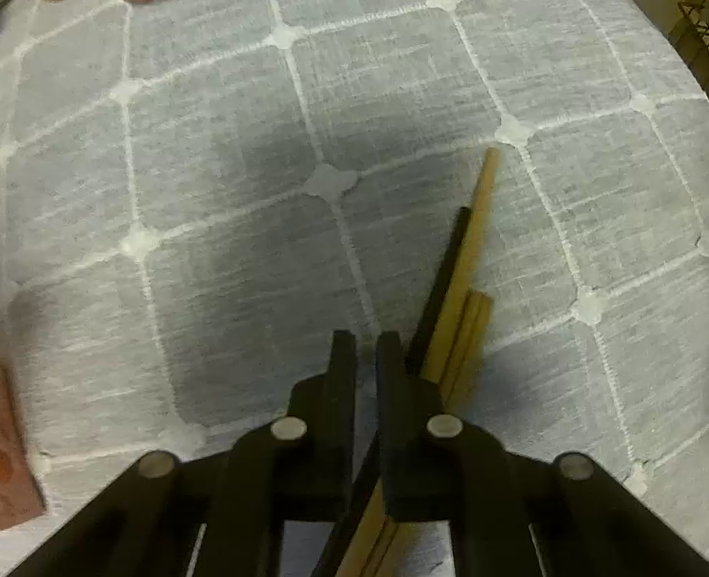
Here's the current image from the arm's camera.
The depth at pixel (x=60, y=307) is 5.3 inches.
The depth at pixel (x=497, y=151) is 5.6 inches.
The depth at pixel (x=254, y=472) is 2.8 inches.
The depth at pixel (x=647, y=87) is 5.7 inches.
The depth at pixel (x=492, y=387) is 5.1 inches.
The depth at pixel (x=623, y=285) is 5.2 inches.
The image puts pixel (x=272, y=432) at a depth of 3.2 inches.
As the crow flies, pixel (x=647, y=87) to pixel (x=272, y=432) is 7.9 inches.
